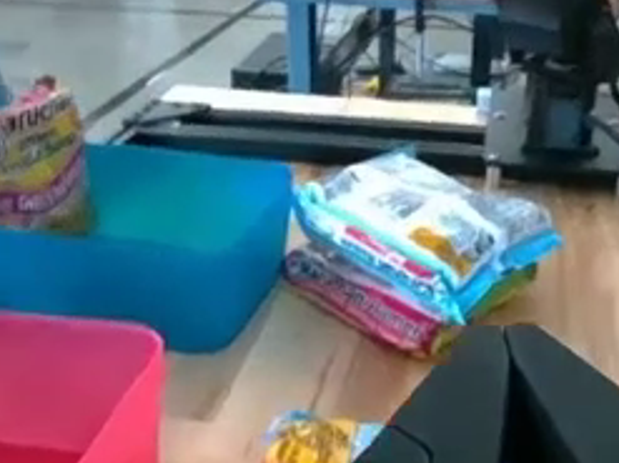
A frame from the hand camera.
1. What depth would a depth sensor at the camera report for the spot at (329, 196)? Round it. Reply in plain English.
It's roughly 48 cm from the lens.
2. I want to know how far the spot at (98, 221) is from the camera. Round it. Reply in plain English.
Its depth is about 59 cm.
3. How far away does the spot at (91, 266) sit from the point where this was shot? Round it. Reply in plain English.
Somewhere near 45 cm.
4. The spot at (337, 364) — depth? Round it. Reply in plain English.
That's 45 cm.
